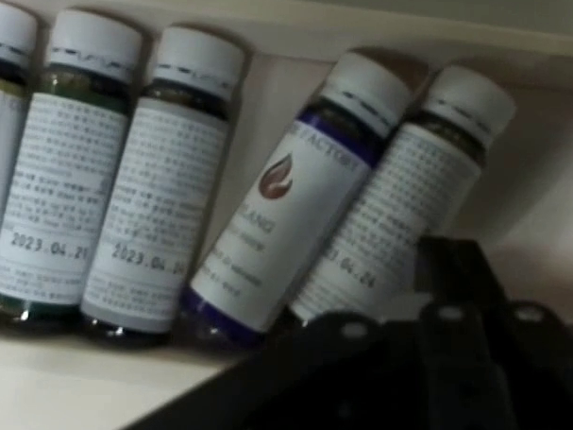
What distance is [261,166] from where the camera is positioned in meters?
0.186

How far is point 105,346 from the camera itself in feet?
0.552

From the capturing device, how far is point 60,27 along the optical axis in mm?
173

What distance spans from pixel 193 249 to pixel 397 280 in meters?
0.054

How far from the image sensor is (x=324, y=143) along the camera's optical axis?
16.0 centimetres

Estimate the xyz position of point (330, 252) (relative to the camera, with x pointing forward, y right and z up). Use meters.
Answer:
(0.165, 0.011, -0.009)

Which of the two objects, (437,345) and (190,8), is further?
(190,8)

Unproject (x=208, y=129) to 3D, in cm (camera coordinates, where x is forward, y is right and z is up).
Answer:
(17.4, -1.9, 2.1)

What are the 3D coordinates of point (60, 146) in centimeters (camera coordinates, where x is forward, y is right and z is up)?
(17.0, -5.4, 1.6)

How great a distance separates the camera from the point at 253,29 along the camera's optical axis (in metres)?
0.174

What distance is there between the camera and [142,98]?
6.76 inches

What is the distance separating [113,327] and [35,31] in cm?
8.0

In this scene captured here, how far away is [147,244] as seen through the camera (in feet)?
0.549

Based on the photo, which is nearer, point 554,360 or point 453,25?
point 554,360

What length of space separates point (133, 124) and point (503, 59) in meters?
0.092

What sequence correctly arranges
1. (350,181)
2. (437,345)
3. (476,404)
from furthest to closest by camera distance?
(350,181) > (437,345) > (476,404)

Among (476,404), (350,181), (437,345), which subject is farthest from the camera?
(350,181)

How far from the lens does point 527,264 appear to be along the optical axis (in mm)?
179

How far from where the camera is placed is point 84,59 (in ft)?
0.563

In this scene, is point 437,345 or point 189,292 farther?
point 189,292

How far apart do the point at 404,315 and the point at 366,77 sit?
5.7 cm

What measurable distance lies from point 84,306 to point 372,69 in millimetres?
89

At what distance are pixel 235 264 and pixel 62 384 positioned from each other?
6.5 centimetres
